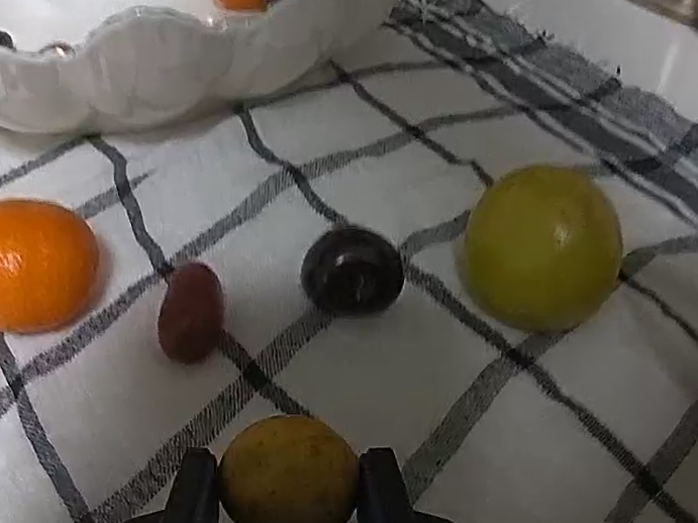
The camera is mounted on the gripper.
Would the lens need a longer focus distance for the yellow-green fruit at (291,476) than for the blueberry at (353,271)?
no

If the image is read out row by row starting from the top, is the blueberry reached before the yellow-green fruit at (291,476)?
yes

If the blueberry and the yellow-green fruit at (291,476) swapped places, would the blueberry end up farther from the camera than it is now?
no

